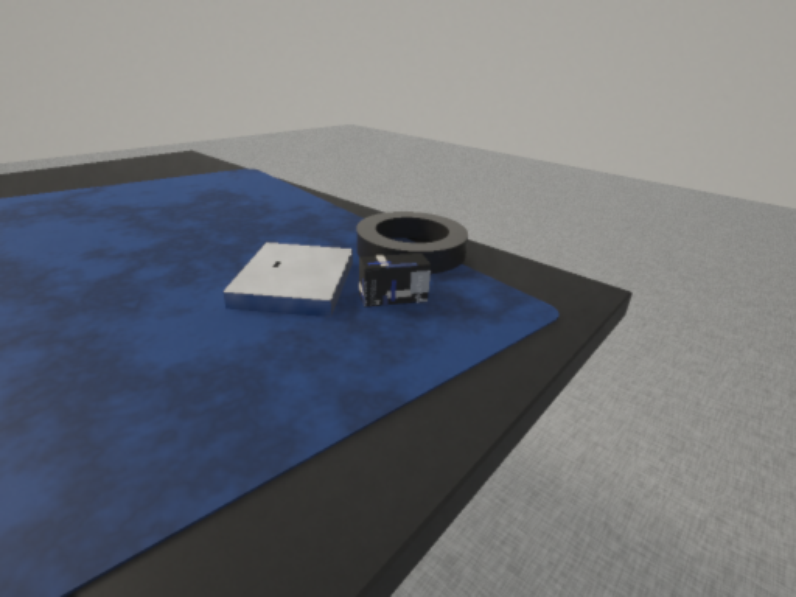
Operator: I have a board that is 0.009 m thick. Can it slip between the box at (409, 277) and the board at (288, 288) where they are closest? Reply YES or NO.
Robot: YES
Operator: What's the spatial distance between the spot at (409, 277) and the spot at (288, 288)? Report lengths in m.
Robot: 0.097
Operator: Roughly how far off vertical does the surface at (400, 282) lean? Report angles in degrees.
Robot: 0
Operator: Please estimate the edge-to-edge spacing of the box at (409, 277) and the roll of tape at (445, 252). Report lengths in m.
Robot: 0.030
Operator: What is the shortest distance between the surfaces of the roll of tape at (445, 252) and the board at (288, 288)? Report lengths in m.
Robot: 0.013
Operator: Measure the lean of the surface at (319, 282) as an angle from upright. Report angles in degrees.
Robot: 90
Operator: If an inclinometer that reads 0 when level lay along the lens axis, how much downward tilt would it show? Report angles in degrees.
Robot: 29
